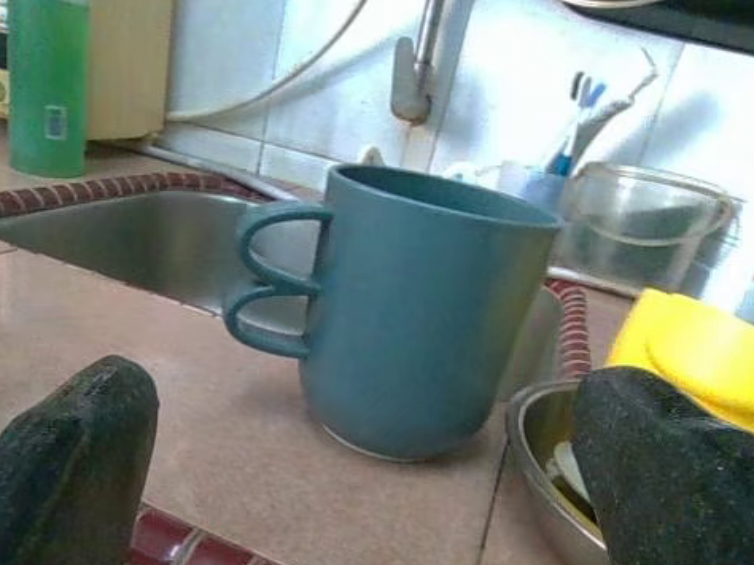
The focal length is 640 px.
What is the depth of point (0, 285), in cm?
32.4
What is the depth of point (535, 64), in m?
0.612
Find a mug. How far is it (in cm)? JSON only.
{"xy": [422, 285], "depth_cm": 20.3}
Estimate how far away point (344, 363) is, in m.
0.227
